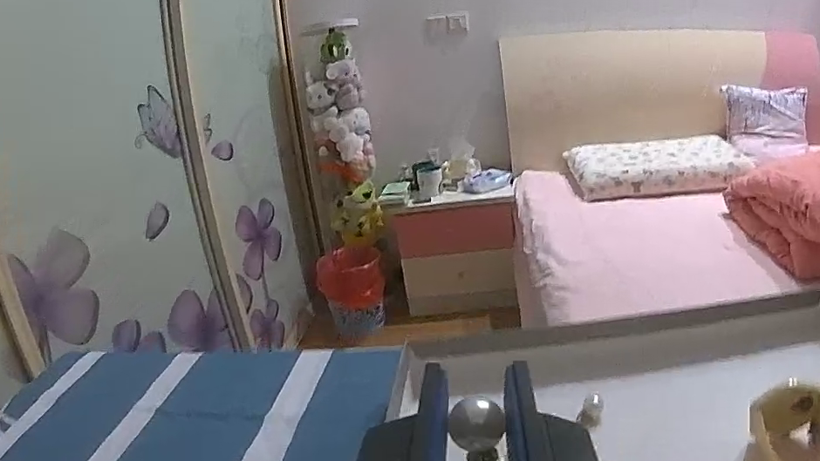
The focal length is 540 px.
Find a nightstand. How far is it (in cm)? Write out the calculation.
Location: (456, 237)
Endpoints: (449, 193), (462, 311)
Size in the image = sqrt((462 - 449)^2 + (311 - 193)^2) = 119 px
Physical size ≈ 44.9 cm
Distance = focal length * physical size / size in the image = 540 * 44.9 / 119 = 203.7 cm
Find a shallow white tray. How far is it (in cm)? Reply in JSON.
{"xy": [679, 379], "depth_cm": 32.8}
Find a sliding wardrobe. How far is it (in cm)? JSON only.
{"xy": [39, 146], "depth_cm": 75.0}
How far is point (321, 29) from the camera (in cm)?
185.0
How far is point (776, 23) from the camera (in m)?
1.958
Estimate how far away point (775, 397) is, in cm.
24.5
